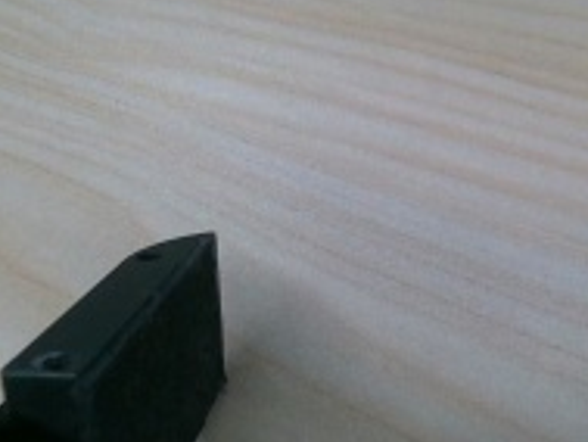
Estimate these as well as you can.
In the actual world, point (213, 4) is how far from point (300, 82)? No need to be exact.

3 cm

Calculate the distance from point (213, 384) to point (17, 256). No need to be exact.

4 cm

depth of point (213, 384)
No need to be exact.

10 cm

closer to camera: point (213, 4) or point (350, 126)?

Point (350, 126)

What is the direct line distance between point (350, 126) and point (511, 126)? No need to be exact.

3 cm

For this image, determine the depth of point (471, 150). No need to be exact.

12 cm

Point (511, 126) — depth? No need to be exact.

12 cm

